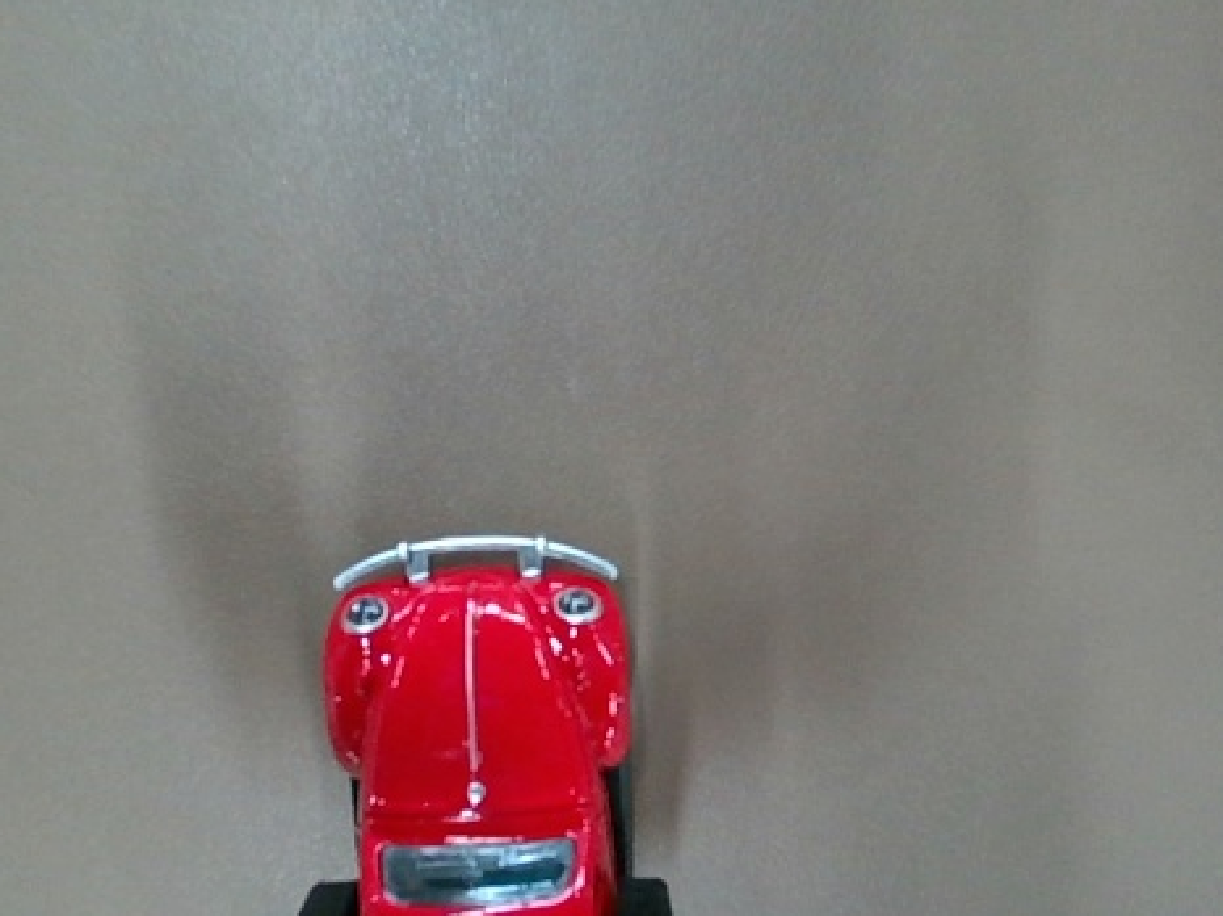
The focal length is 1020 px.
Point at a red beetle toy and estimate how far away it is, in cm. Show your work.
Position in the image: (478, 670)
Endpoints: (360, 853), (618, 853)
Span in pixels = 618 − 360 = 258 px
True span ≈ 3.5 cm
Depth = focal length × true span / span in pixels = 1020 × 3.5 / 258 = 13.8 cm
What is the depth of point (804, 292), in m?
0.154
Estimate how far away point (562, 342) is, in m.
0.154
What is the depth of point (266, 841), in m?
0.167
